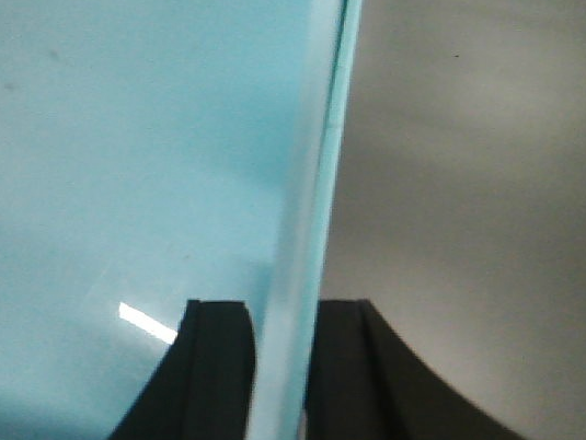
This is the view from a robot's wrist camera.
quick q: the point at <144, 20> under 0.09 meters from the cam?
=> No.
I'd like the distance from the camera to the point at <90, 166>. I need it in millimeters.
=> 205 millimeters.
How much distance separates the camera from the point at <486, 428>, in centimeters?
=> 7.3 centimeters.
